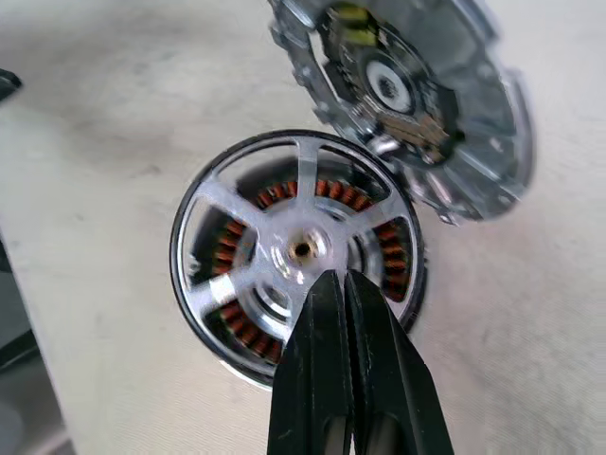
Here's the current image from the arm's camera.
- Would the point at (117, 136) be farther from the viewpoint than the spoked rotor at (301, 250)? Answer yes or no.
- yes
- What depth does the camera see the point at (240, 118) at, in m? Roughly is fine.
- 0.20m
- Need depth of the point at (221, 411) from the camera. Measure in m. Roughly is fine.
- 0.15m
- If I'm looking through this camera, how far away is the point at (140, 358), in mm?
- 161mm
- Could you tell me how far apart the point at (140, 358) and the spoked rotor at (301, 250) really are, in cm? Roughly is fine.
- 10cm
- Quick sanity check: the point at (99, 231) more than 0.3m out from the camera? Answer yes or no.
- no
